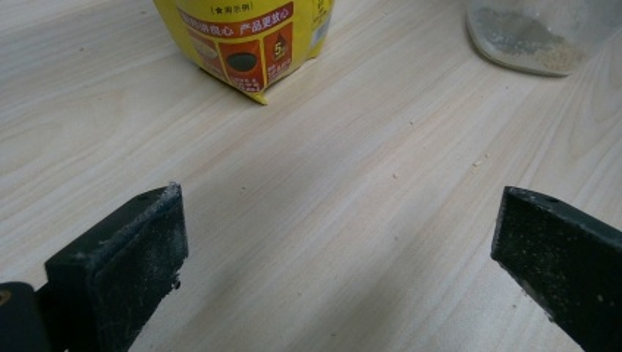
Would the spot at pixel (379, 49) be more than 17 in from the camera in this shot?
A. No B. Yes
A
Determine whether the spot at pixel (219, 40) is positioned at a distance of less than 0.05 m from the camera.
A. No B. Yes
A
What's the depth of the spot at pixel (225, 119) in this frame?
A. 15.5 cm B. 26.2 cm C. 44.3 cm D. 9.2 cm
A
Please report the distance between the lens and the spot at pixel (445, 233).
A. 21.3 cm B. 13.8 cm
B
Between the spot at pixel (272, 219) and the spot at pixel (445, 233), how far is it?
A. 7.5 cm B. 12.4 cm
A
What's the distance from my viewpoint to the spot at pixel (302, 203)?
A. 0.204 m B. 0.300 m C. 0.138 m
C
